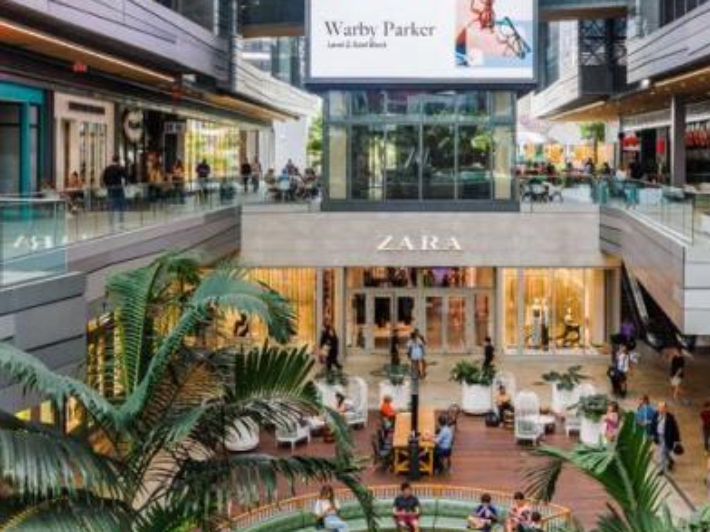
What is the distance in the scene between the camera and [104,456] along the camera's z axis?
6793 millimetres

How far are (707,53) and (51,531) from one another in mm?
19993

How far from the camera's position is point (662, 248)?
60.9ft

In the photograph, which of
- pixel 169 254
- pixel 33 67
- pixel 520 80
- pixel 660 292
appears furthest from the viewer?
pixel 520 80

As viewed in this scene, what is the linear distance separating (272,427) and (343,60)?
21.0 meters

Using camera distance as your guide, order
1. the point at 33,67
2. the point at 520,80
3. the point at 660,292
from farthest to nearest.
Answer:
the point at 520,80
the point at 33,67
the point at 660,292

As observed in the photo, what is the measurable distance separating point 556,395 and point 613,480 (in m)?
15.9

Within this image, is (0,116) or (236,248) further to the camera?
(236,248)

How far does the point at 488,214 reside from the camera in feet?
91.7

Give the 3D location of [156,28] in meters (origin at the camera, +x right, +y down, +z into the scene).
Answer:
(-4.66, -5.66, 24.00)

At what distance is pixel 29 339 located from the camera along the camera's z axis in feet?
40.4

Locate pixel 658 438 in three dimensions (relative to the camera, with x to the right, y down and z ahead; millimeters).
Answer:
(5524, 3107, 18519)

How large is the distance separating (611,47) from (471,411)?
18460 mm

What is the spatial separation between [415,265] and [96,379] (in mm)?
19914

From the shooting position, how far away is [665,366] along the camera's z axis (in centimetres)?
2808

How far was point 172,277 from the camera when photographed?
8555 millimetres

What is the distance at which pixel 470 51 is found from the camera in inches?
1068

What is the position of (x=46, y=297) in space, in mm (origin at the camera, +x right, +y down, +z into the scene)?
(-3705, 344, 12751)

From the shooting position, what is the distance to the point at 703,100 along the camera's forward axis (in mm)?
32753

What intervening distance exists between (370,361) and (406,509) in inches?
553

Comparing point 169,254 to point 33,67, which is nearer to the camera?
point 169,254

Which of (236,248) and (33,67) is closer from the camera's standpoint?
(33,67)

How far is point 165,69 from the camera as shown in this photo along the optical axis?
27.5m
